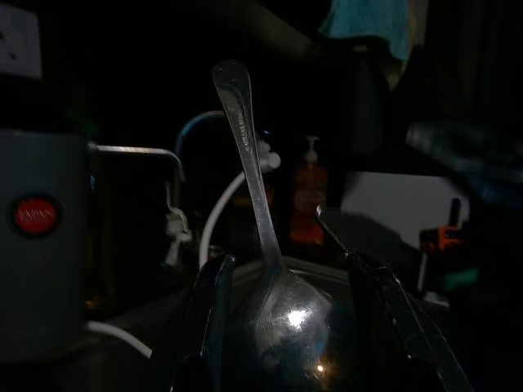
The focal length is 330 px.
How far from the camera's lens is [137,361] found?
0.438 meters

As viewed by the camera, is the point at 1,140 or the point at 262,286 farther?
the point at 1,140

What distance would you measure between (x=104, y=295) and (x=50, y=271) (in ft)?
0.418

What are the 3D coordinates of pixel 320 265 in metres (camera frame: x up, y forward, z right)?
(-0.151, 0.715, 0.122)

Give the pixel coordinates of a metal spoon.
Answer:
(246, 147)

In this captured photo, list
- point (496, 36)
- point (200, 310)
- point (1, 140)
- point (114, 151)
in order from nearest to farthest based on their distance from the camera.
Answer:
point (200, 310)
point (1, 140)
point (114, 151)
point (496, 36)

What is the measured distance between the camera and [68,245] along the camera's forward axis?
14.25 inches

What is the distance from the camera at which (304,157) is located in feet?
2.625

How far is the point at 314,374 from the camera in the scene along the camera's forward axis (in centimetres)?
8.9

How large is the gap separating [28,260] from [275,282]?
0.332m

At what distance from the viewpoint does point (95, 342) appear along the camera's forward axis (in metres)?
0.408

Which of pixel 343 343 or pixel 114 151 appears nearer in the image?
pixel 343 343

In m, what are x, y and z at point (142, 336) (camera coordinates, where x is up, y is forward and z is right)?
(-0.196, 0.455, -0.168)

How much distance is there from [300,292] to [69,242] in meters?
0.343

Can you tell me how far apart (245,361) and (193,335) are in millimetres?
27

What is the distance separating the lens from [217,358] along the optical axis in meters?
0.075

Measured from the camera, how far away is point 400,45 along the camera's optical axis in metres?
0.615

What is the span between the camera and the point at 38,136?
328 millimetres
